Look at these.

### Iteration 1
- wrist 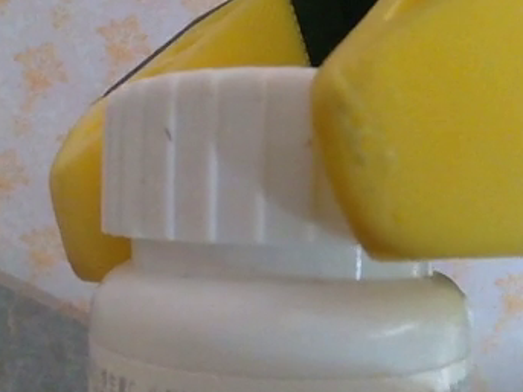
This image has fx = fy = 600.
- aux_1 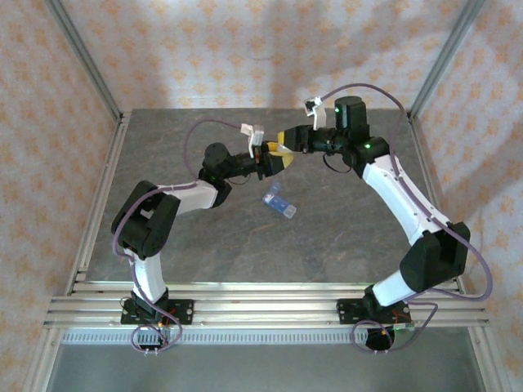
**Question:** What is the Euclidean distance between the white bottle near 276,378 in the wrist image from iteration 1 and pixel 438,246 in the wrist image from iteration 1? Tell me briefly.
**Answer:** 0.7 in or so.


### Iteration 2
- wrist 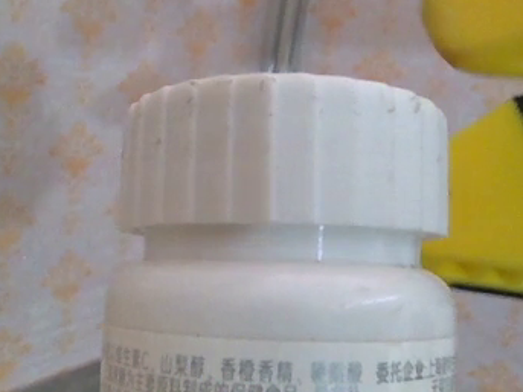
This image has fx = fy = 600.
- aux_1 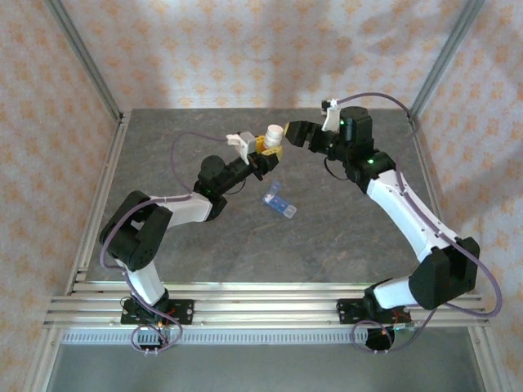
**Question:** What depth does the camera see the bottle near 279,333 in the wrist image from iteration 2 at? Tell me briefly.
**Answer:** 2.2 in, roughly.

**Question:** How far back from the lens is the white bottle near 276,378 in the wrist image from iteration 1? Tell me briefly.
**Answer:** 2.0 in, roughly.

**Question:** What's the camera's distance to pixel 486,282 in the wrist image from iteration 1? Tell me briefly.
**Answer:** Looks like 25.2 in.

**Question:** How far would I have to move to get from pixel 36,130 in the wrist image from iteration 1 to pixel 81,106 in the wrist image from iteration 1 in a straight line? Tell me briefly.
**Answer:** Just about 2.3 in.

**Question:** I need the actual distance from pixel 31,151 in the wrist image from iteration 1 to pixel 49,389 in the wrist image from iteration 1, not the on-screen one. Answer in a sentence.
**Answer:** It comes to 10.8 in.

